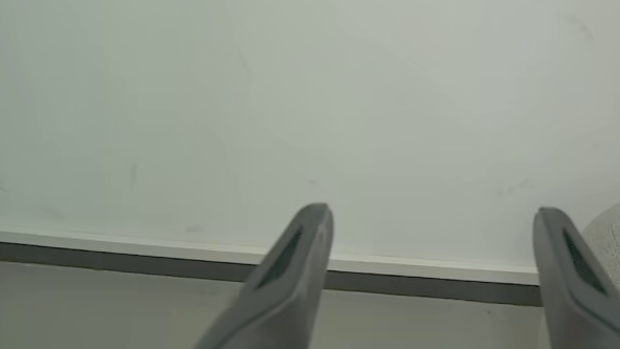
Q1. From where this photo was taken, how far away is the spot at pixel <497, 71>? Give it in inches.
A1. 24.0 in, roughly.

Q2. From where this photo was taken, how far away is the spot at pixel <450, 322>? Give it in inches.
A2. 29.6 in, roughly.

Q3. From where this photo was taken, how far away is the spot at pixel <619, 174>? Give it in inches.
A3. 24.2 in, roughly.

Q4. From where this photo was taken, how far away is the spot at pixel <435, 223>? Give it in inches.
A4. 29.1 in, roughly.

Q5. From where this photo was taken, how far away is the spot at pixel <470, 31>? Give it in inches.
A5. 23.6 in, roughly.

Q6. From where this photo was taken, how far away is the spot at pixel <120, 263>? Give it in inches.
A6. 37.7 in, roughly.

